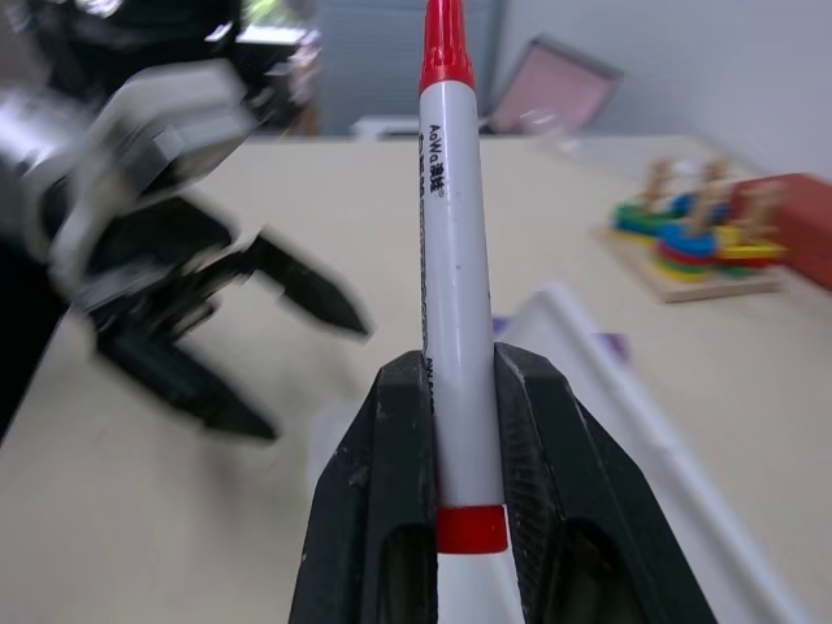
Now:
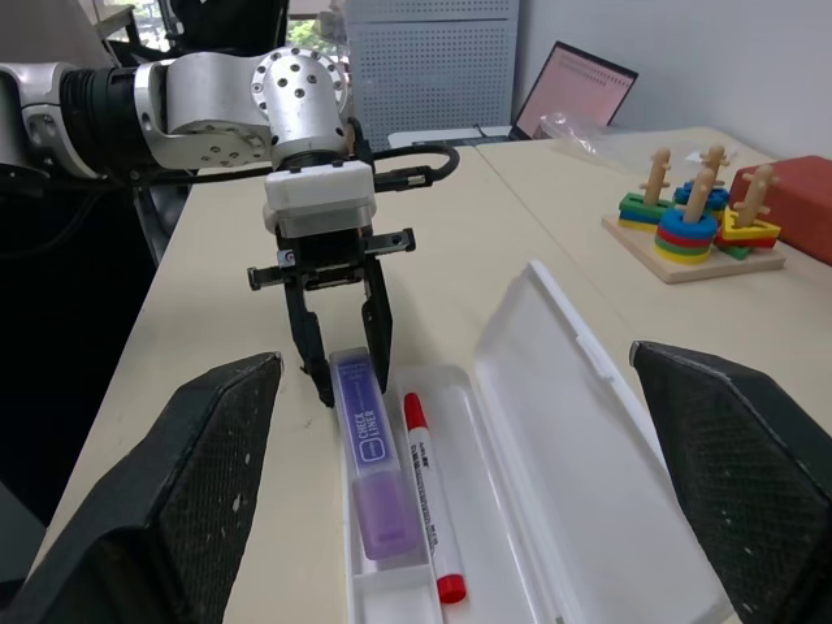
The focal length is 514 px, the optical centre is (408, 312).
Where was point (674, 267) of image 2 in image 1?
[671, 285]
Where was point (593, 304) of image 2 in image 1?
hidden
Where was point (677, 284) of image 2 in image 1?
[675, 303]
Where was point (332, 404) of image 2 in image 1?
hidden
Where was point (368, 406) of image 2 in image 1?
hidden
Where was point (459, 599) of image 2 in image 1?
out of view
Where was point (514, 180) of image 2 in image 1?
[498, 181]
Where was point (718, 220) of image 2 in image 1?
[719, 237]
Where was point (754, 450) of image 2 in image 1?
on the gripper
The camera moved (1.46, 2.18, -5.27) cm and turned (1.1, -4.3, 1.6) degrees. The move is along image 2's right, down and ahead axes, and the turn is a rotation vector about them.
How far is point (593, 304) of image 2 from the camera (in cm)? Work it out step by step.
Match in image 1: hidden, so can't triangulate
Depth by eye: about 47.7 cm
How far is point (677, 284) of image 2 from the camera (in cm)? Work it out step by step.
Match in image 1: (675, 303)
Lens distortion: small
With the camera's turn undone = (675, 303) rotated by (-1.1, 4.3, -1.6) degrees = (726, 304)
Parallax in x = 726 - 677 = 49 px
Pixels from centre = 726 - 408 = 318 px
Depth = (focal length * move right - pixels from centre * move ahead) / parallax = (514 * 1.46 - 318 * (-5.27)) / 49 = (750.44 - (-1675.86)) / 49 = 2426.3 / 49 = 49.5 cm
